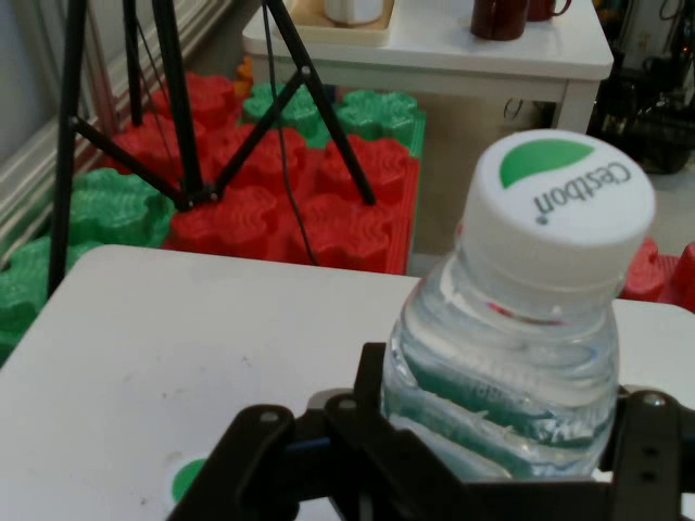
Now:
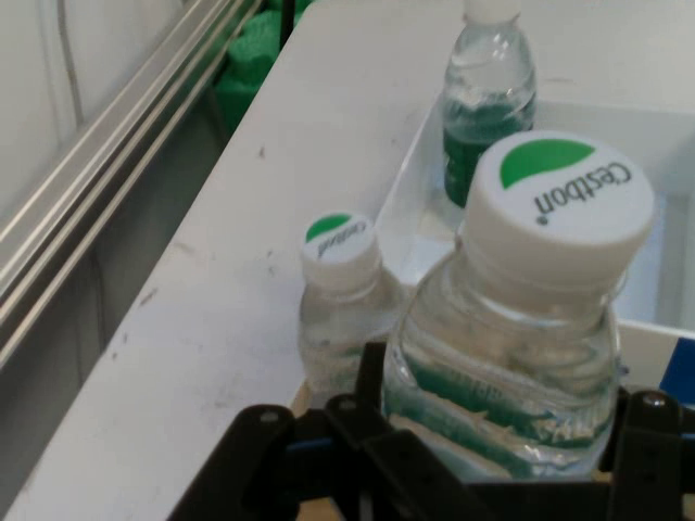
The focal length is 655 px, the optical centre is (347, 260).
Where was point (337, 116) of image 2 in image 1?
[75, 451]
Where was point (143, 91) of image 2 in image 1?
out of view
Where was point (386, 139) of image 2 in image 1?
[132, 498]
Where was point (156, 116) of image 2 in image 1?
out of view
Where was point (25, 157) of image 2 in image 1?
out of view
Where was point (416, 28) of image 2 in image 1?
[204, 308]
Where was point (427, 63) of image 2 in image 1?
[207, 366]
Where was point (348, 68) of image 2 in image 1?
[108, 366]
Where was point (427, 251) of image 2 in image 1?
out of view
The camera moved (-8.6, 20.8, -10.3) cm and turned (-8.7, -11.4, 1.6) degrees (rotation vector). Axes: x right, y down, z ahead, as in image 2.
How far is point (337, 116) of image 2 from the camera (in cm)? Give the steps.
In image 1: (75, 451)
Lens distortion: small
With the camera's turn undone = (75, 451) rotated by (8.7, 11.4, -1.6) degrees = (227, 344)
Parallax in y = 344 − 116 = 228 px
Pixels from centre = 344 − 260 = 84 px
Depth = (focal length × move down − pixels from centre × move ahead) / parallax = (655 × 20.8 − 84 × (-10.3)) / 228 = (13624 − (-865.2)) / 228 = 14489.2 / 228 = 63.5 cm
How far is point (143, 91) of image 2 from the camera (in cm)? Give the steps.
In image 1: out of view, so can't triangulate
Depth ≈ 75.4 cm
